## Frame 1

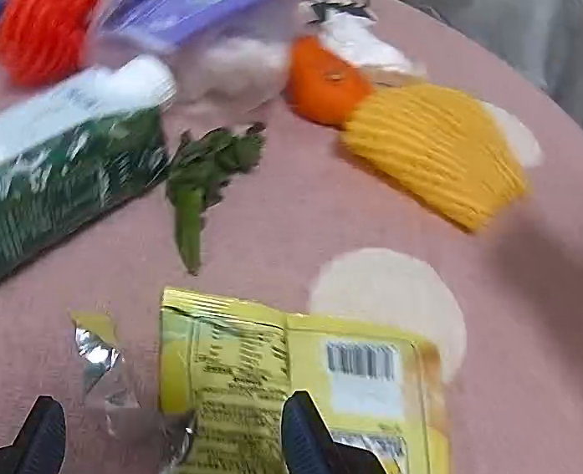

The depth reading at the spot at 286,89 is 30.3 centimeters.
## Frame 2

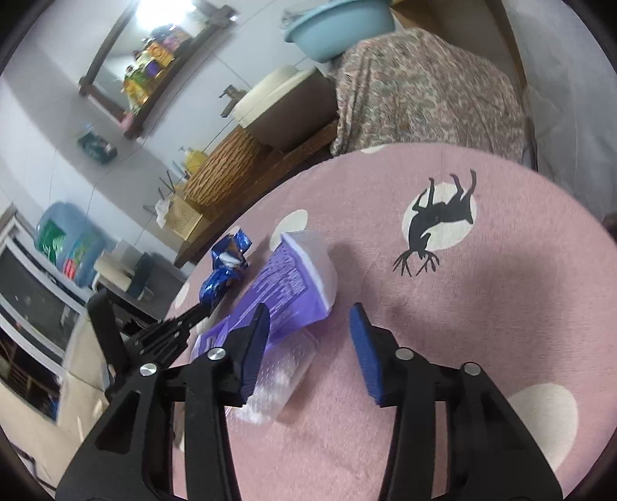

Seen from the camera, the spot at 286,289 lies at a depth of 14.2 centimeters.
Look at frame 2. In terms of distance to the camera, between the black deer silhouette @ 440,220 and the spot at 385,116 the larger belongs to the spot at 385,116.
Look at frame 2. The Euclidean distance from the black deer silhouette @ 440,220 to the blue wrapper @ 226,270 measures 24.5 centimeters.
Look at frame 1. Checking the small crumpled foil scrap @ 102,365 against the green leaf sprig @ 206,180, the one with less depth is the small crumpled foil scrap.
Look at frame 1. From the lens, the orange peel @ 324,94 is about 26.9 centimeters away.
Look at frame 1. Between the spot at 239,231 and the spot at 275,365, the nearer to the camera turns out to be the spot at 275,365.
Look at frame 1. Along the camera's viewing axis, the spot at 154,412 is 15.8 centimeters out.
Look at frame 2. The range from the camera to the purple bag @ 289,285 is 14.3 centimeters.
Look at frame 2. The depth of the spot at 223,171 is 63.6 centimeters.
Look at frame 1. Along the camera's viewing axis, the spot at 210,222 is 22.1 centimeters out.
